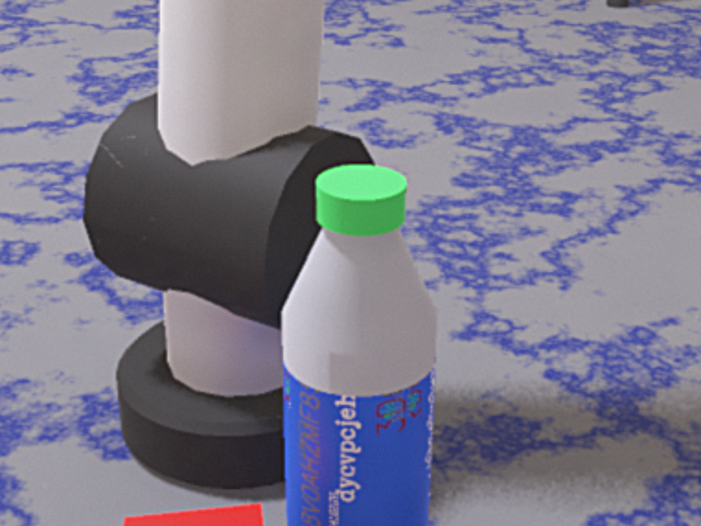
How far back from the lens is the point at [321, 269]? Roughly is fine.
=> 362 millimeters.
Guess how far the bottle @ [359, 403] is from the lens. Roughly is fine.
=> 366 millimeters.
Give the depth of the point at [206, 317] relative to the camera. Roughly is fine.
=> 464 millimeters.
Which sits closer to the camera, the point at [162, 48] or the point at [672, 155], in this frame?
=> The point at [162, 48].
